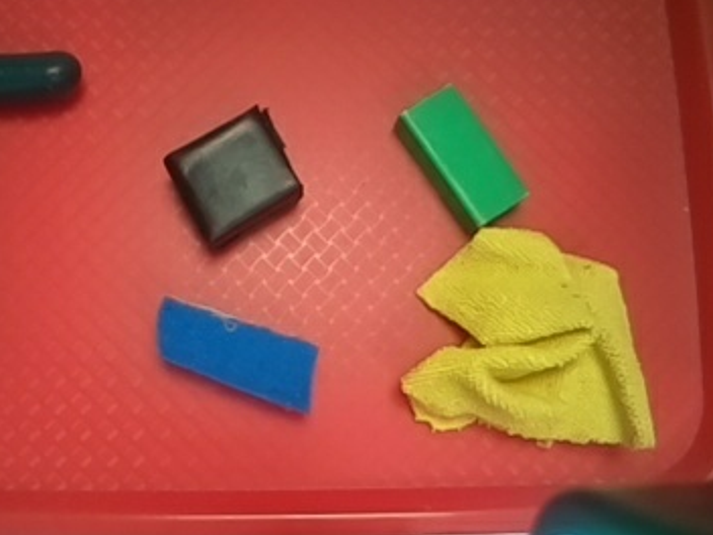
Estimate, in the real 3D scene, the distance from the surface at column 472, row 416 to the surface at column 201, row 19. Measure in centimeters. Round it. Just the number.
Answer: 22
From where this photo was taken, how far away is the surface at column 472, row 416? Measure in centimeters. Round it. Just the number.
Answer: 29
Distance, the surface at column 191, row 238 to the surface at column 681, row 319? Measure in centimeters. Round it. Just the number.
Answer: 22
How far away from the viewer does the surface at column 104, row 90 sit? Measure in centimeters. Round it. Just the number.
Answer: 30
